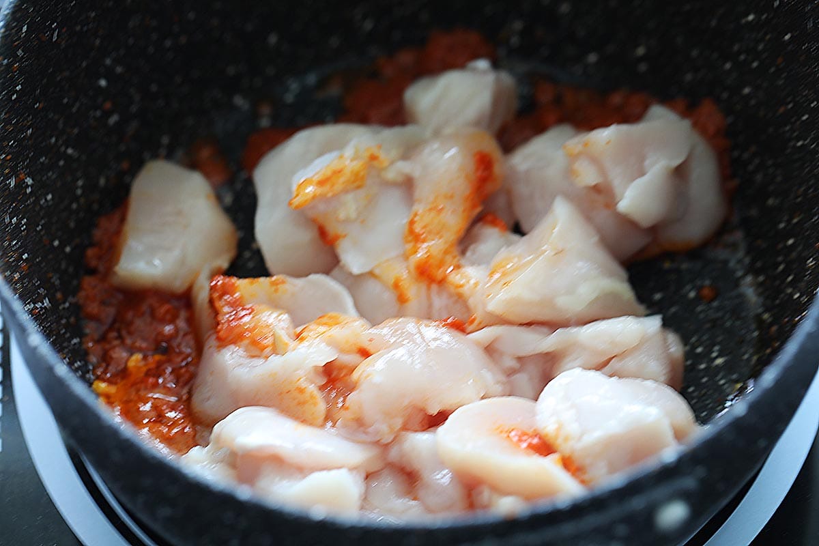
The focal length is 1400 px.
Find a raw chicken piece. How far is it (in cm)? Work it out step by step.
Pixel: (625, 183)
Edge pixels: (508, 168), (723, 194)
Size in pixels = sqrt((723 - 508)^2 + (194 - 168)^2) = 217 px
Real size ≈ 5.5 cm
Distance from the camera = focal length * real size / size in pixels = 1400 * 5.5 / 217 = 35.5 cm
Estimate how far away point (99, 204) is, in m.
0.367
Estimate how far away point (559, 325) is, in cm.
33.6
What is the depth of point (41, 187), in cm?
33.6
